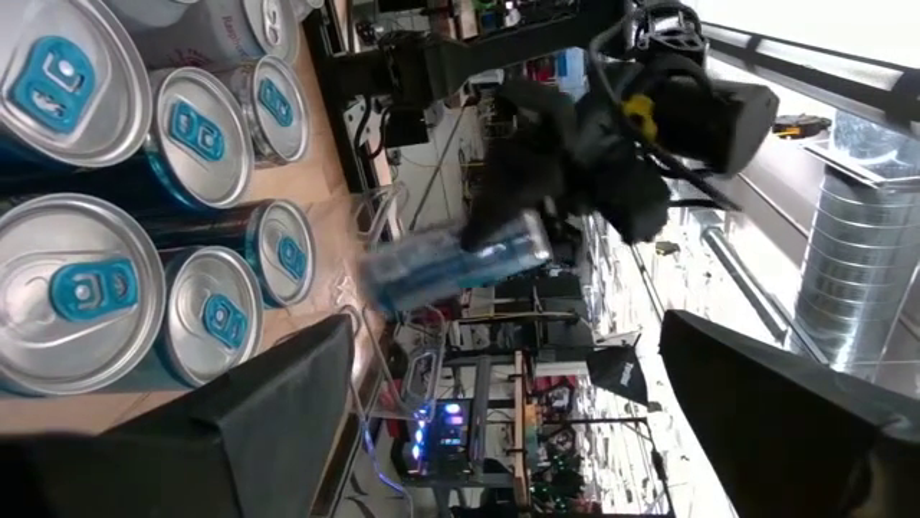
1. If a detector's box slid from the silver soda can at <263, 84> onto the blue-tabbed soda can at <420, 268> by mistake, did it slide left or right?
Right
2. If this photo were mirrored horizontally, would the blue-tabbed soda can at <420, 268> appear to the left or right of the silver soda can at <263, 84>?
Left
